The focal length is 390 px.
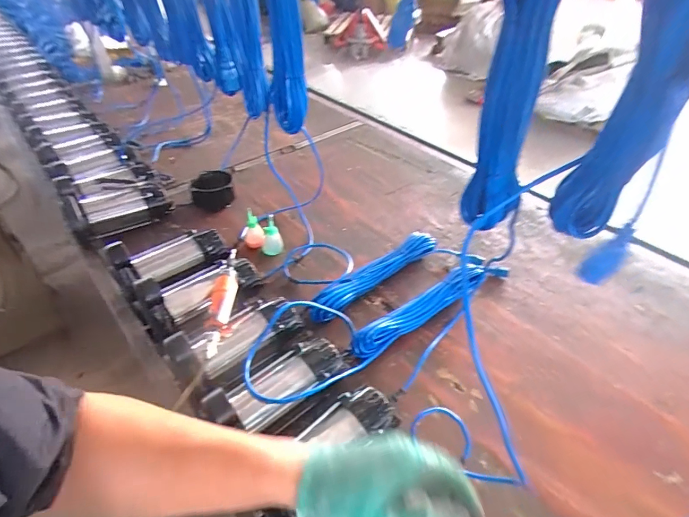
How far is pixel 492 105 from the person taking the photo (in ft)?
1.390

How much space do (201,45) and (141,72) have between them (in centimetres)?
121.2

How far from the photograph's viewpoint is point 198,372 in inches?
24.56

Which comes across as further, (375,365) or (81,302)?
(81,302)

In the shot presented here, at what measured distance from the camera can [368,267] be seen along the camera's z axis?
87.7cm

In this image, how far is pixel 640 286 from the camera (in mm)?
898

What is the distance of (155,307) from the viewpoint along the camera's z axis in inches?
27.09

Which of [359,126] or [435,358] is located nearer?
[435,358]

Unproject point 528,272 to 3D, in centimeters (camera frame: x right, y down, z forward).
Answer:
(43.9, 3.2, 93.6)

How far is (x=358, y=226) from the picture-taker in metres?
1.055

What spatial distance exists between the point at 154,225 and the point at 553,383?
38.94 inches

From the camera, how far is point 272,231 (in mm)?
949

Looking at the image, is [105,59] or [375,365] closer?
[375,365]

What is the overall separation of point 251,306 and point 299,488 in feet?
1.524

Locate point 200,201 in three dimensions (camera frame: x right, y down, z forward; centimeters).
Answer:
(-39.7, -15.8, 108.2)

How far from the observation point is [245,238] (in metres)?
0.966

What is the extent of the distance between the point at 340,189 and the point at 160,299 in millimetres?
605

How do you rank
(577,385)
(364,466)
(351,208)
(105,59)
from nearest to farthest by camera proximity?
(364,466), (577,385), (351,208), (105,59)

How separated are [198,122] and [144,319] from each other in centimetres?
88.8

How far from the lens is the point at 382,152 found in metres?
1.319

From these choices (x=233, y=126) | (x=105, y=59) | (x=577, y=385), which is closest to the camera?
(x=577, y=385)

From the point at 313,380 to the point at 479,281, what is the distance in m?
0.428

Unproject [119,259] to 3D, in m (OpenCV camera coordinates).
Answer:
(-0.440, 0.003, 0.767)
